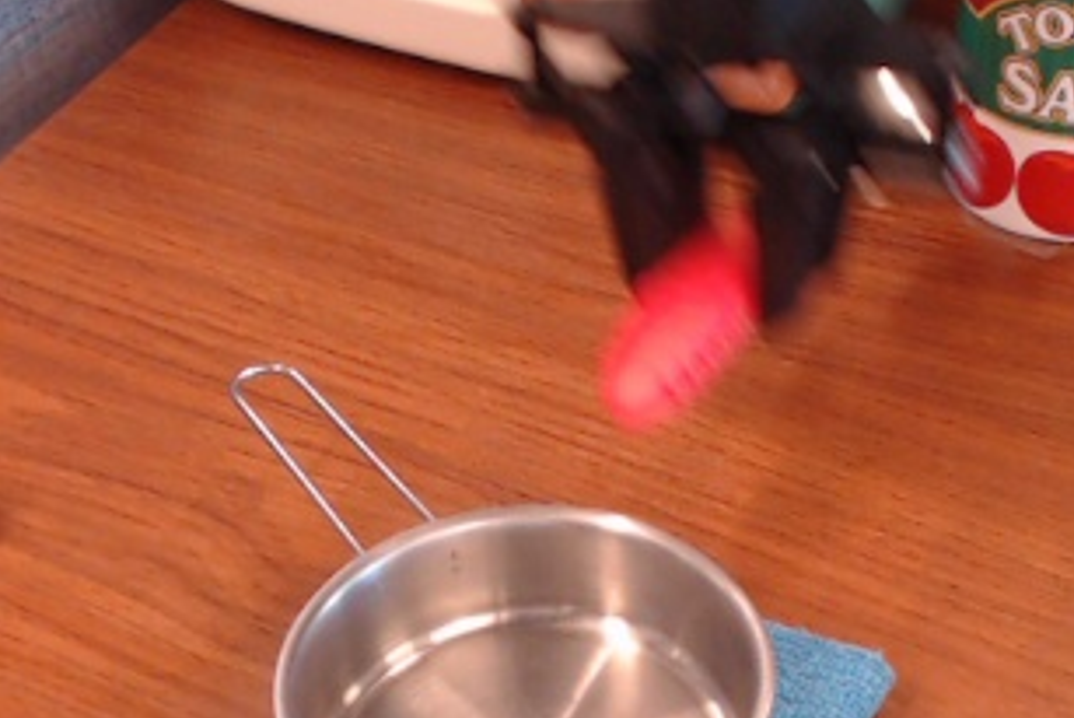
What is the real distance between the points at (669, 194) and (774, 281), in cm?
3.1
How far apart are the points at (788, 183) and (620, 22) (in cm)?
4.8
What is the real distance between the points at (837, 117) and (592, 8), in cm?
5.7
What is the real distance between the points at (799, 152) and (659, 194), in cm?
3.9
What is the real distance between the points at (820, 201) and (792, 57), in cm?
3.0
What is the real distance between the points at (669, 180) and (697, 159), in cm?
1.5
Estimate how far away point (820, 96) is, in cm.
43.3
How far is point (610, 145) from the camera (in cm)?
44.9
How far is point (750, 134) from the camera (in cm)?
44.3
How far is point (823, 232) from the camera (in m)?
0.443
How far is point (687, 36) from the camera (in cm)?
42.6
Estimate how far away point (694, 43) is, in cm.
42.7
